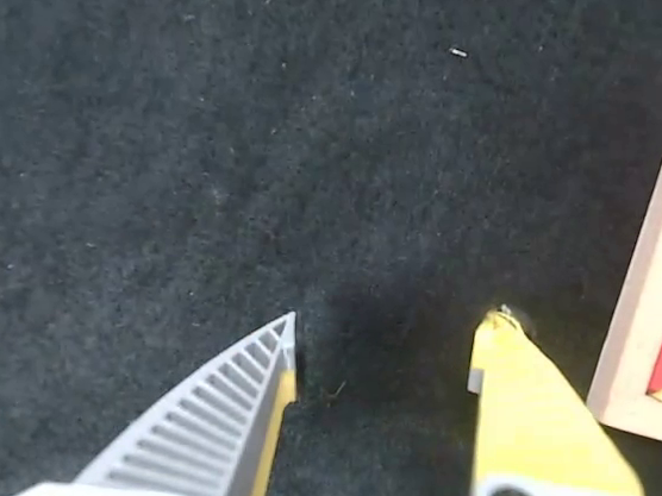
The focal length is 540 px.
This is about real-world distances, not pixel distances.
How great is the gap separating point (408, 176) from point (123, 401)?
94 millimetres

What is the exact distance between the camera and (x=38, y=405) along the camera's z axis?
0.461 ft

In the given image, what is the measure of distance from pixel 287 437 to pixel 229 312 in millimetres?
36

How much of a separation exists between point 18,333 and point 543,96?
0.480 ft

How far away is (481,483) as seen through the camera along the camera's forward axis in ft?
0.252

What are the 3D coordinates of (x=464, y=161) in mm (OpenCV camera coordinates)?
(34, -22, 137)

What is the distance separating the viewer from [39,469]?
142mm

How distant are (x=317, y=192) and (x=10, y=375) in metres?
0.092

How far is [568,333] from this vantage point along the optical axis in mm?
141

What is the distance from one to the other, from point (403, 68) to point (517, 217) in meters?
0.047

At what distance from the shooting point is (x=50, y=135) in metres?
0.136

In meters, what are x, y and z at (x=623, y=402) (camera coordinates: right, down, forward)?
(0.075, 0.040, 0.141)

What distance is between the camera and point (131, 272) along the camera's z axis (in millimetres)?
138

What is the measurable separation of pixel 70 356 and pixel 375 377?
7.9 centimetres

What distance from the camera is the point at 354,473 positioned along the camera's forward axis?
0.143m

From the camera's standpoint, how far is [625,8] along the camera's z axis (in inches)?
5.35

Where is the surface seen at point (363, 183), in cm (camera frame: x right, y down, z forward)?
(0.8, -1.6, 13.7)

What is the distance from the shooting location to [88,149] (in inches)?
5.35
